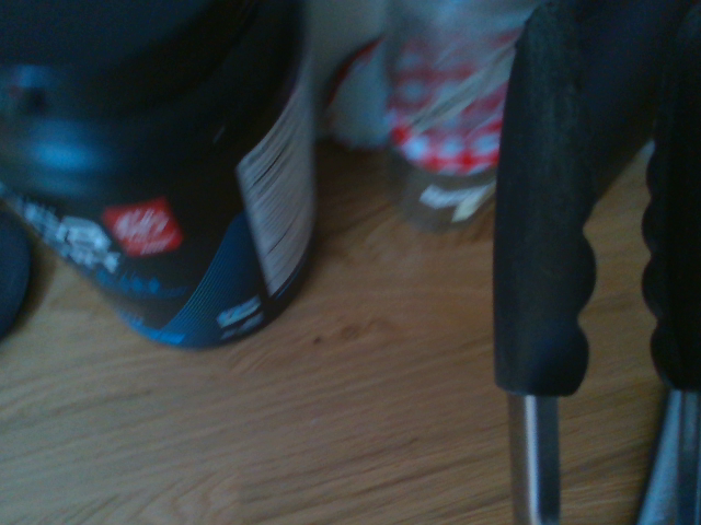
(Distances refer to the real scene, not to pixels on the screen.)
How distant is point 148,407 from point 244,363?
0.204 ft

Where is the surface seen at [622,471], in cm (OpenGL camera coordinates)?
(15.9, -12.7, -39.3)

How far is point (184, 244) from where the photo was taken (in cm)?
28.7

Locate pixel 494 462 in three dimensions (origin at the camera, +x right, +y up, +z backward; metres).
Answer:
(0.083, -0.121, -0.391)

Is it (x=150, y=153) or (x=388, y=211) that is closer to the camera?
(x=150, y=153)

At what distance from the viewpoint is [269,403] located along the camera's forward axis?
40.6cm

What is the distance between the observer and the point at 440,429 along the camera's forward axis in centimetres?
39.9

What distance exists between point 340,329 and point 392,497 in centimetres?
10.5

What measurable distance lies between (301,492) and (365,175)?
215 millimetres

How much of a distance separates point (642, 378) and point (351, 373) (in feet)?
0.589

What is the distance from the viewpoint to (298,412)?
40.4 centimetres

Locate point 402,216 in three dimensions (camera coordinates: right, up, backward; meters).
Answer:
(0.035, 0.028, -0.456)

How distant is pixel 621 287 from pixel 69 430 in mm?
354

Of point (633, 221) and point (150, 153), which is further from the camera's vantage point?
point (633, 221)

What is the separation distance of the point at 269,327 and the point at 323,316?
0.035 metres

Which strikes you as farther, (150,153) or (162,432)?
(162,432)

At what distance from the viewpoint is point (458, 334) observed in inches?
16.68

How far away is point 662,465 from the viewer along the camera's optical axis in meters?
0.385

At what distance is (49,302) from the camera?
1.405ft

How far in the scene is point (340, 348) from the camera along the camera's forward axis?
1.375 feet

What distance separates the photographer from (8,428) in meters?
0.397
